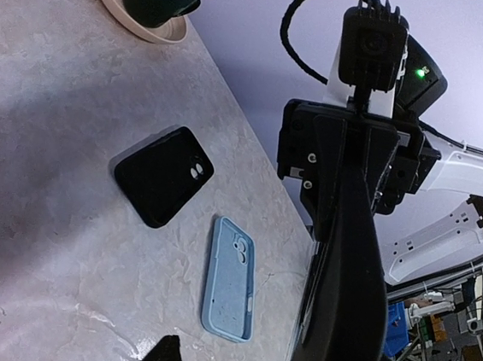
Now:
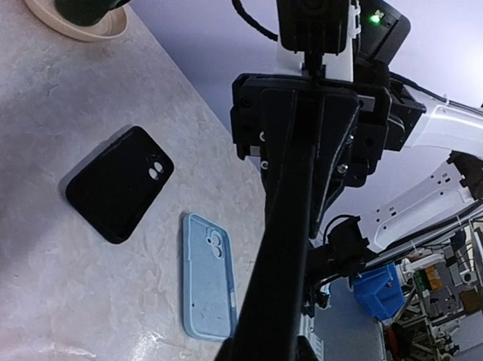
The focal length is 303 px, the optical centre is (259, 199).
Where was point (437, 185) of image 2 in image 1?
[455, 224]
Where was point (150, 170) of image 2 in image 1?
[192, 169]
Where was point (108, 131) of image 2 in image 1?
[159, 126]
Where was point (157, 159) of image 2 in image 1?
[199, 161]
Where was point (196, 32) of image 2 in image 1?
[246, 52]
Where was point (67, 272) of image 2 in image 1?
[104, 242]
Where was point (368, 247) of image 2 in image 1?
[382, 277]
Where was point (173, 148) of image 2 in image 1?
[214, 154]
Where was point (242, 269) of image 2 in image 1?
[261, 279]
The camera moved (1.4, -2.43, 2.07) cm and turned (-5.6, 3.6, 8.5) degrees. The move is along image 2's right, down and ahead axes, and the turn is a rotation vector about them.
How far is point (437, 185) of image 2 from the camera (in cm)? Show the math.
Same point in image 1: (455, 224)
Lens distortion: too large to triangulate
Depth: about 42.0 cm
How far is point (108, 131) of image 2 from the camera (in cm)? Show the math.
Same point in image 1: (159, 126)
Lens distortion: too large to triangulate
Depth: about 31.0 cm
